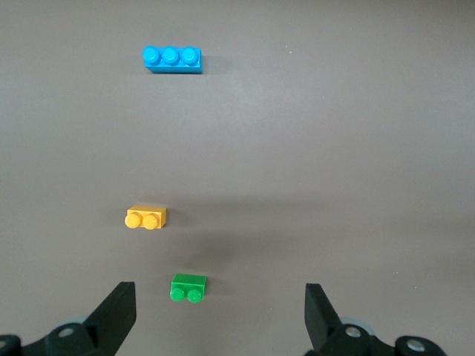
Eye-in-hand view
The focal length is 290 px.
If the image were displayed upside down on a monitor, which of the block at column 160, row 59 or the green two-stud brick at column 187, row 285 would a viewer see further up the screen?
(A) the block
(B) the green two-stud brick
(B) the green two-stud brick

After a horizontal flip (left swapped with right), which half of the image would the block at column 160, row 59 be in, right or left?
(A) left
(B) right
(B) right

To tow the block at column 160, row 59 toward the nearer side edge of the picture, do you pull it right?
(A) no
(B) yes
(A) no

